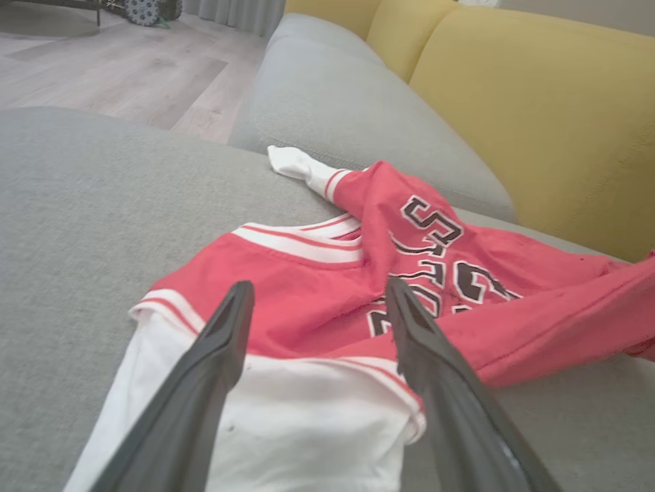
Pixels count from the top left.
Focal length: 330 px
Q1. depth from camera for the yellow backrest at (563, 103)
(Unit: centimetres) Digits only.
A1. 67.2

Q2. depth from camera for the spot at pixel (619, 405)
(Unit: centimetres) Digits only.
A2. 22.9

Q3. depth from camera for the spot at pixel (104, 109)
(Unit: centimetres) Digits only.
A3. 110.6

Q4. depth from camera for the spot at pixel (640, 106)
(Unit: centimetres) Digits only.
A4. 53.5

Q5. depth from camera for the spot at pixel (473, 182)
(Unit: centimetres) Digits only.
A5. 63.7

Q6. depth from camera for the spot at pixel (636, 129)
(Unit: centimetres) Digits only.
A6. 53.7

